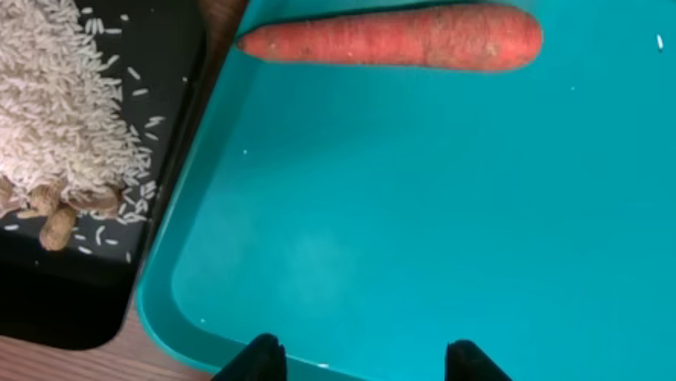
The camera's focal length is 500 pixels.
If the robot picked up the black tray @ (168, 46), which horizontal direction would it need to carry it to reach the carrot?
Right.
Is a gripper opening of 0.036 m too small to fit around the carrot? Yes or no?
No.
